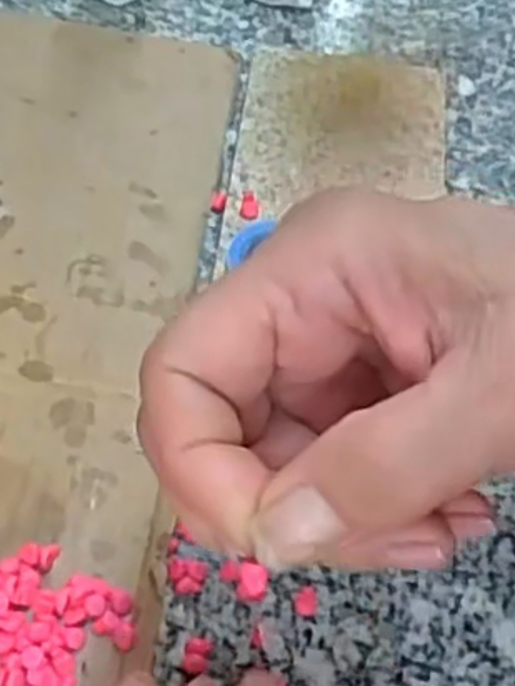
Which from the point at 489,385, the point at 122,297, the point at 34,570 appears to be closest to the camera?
the point at 489,385

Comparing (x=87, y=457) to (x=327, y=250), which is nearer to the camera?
(x=327, y=250)

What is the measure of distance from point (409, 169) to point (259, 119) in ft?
0.185

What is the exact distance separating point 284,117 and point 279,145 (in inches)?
0.55

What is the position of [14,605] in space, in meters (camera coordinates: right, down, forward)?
(-0.067, 0.072, 0.251)

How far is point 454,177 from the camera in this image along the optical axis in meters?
0.364

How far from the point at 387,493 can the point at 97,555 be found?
126 millimetres

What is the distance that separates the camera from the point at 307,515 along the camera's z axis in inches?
6.90

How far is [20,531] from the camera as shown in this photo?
0.874 ft

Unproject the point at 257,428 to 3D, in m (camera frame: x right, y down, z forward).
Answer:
(0.000, 0.019, 0.209)

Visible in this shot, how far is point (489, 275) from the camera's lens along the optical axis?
181 mm

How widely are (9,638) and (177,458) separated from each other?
9.9 cm

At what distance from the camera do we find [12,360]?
298mm

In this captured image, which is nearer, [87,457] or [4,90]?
[87,457]

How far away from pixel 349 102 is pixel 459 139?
0.167ft

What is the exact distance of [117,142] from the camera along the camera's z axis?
353 millimetres

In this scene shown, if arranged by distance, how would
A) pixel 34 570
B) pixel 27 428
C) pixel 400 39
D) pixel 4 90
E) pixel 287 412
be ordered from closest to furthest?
pixel 287 412, pixel 34 570, pixel 27 428, pixel 4 90, pixel 400 39

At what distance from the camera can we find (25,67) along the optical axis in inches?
14.43

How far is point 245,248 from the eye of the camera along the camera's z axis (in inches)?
12.20

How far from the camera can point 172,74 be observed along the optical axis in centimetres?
37.4

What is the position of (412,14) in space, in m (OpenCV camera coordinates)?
(0.065, -0.139, 0.412)

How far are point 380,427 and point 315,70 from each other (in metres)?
0.222

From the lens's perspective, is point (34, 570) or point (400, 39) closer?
point (34, 570)
